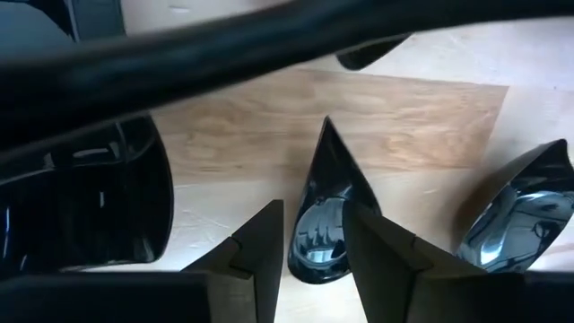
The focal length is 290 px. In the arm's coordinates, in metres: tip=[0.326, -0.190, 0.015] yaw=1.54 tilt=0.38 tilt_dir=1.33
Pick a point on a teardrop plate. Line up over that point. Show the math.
Teardrop plate: pixel (325, 220)
Going straight down, the gripper lands at: (302, 200)
Gap right in the image ≈ 0.010 m
Gap up in the image ≈ -0.012 m
Image right, in the arm's axes = (cos(yaw), sin(yaw)) = (cos(1.54), sin(1.54)) = (0.031, 1.000)
Image up, in the arm's axes = (-sin(yaw), cos(yaw)) = (-1.000, 0.031)
Move = gap right · image right + gap up · image up = 0.010 · (0.031, 1.000) + (-0.012) · (-1.000, 0.031) = (0.012, 0.010) m
Goal = tip + move = (0.326, -0.190) + (0.012, 0.010) = (0.338, -0.180) m
Length of the move = √(0.012² + 0.010²) = 0.016 m
Already lined up (within 0.02 m)? 0.016 < 0.02, so yes
